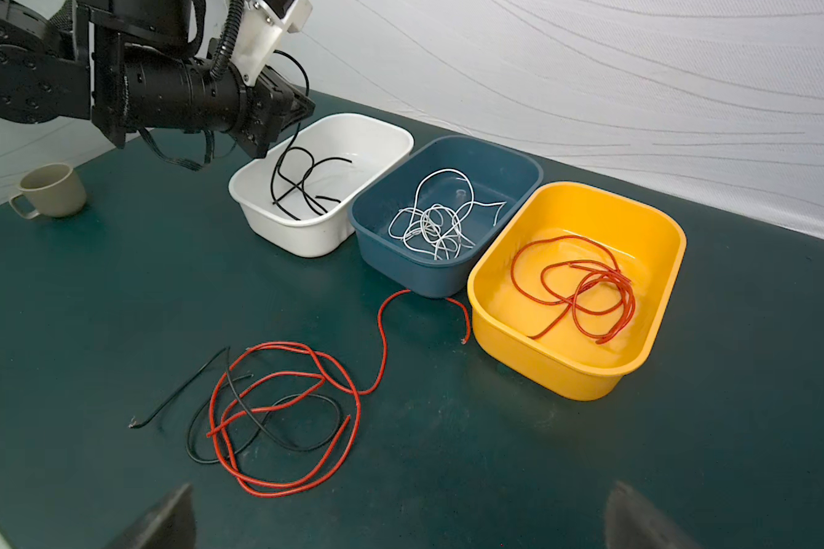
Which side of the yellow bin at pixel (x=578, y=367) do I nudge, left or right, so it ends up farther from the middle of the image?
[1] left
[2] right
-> [1]
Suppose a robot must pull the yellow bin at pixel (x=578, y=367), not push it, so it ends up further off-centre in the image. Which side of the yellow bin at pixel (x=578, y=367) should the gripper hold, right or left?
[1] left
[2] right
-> [2]
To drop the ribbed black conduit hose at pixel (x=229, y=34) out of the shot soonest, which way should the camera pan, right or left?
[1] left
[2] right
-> [2]
